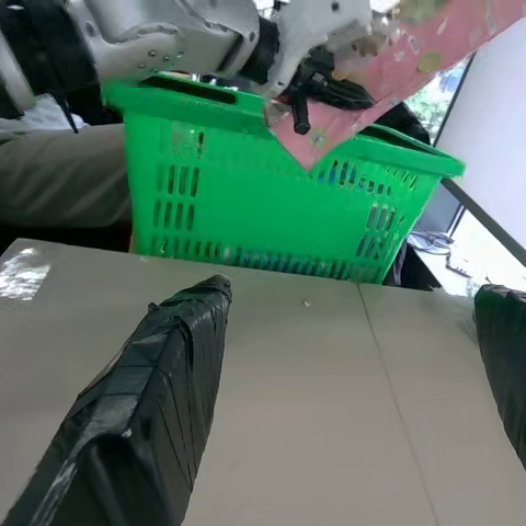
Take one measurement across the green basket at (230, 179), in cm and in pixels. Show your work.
True span ≈ 32.5 cm
Endpoints: (128, 160), (418, 215)
Apparent span = √((418 − 128)² + (215 − 160)²) = 295 px
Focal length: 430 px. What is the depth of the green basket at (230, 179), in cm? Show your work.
Depth = focal length × true span / apparent span = 430 × 32.5 / 295 = 47.4 cm
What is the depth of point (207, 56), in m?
0.290
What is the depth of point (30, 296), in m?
0.382
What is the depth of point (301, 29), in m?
0.293
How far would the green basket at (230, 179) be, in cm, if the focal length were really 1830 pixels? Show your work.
Depth = focal length × true span / apparent span = 1830 × 32.5 / 295 = 201.6 cm
